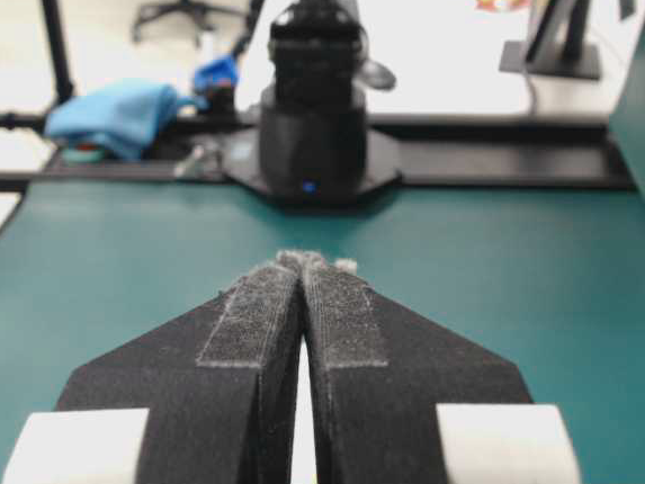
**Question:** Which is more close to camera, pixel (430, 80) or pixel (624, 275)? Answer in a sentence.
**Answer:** Pixel (624, 275) is in front.

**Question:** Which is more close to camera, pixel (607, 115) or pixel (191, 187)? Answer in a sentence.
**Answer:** Pixel (191, 187) is in front.

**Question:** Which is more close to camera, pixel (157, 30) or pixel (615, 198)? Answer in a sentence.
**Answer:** Pixel (615, 198) is in front.

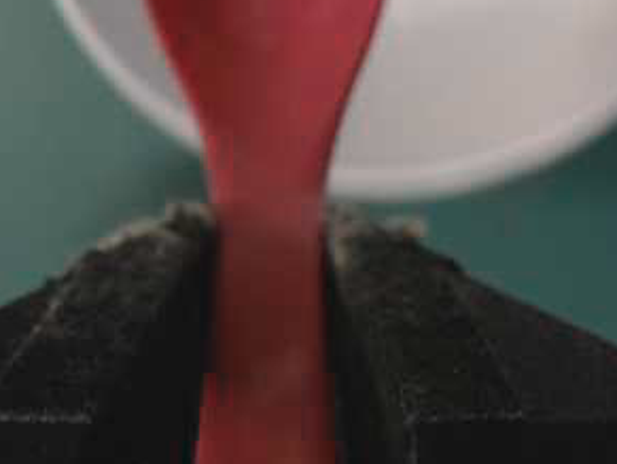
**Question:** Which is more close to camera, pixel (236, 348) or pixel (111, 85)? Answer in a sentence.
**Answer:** Pixel (236, 348) is in front.

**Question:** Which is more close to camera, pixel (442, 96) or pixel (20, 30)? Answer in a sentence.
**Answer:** Pixel (442, 96) is in front.

